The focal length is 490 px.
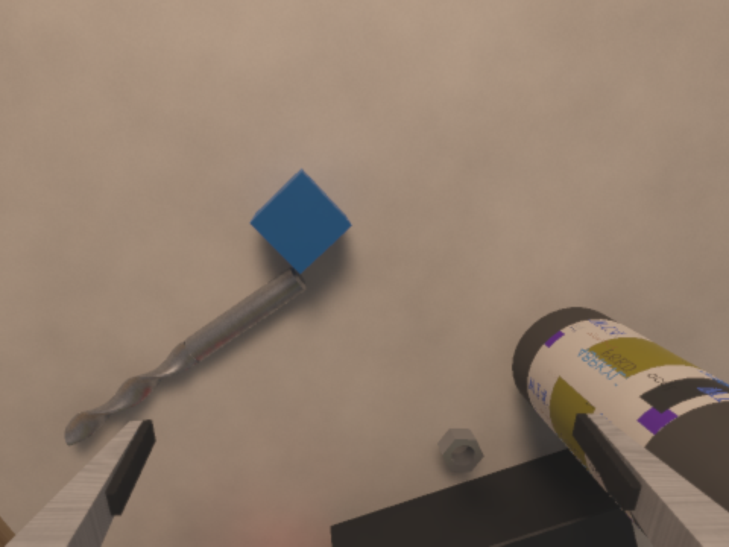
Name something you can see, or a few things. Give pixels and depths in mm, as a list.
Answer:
- bottle [667,417]: 141 mm
- nut [460,458]: 222 mm
- block [301,221]: 164 mm

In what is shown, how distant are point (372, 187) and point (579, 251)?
0.089m

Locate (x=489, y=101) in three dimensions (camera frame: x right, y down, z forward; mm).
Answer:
(46, -64, 186)

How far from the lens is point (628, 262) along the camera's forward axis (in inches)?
8.31

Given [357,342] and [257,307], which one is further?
[357,342]

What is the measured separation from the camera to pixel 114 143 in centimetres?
17.2

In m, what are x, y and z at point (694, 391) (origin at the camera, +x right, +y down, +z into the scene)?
(0.092, 0.033, 0.146)

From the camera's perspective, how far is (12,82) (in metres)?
0.162

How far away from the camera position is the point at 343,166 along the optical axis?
18.5 cm

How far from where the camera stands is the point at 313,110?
0.179m

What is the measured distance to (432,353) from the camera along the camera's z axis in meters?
0.211

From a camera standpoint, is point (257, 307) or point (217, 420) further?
point (217, 420)

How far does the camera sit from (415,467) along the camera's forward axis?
0.225 m

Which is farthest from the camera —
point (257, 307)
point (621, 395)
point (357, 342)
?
point (357, 342)

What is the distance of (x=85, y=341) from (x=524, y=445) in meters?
0.197

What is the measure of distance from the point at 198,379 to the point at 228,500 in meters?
0.062

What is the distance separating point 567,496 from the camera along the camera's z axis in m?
0.207

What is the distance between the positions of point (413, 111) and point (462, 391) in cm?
11.9
